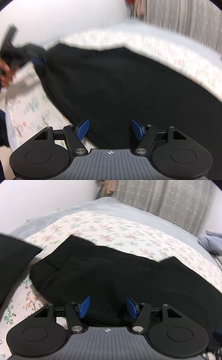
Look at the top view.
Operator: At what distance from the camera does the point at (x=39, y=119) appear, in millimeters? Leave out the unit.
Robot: 159
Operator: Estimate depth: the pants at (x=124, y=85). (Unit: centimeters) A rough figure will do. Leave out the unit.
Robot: 21
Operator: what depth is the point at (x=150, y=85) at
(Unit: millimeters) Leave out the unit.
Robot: 215
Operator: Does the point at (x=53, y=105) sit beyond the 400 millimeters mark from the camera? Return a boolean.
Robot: false
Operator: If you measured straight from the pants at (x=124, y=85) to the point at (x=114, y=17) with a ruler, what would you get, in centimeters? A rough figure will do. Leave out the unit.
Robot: 206
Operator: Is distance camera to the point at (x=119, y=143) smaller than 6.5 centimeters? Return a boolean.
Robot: false
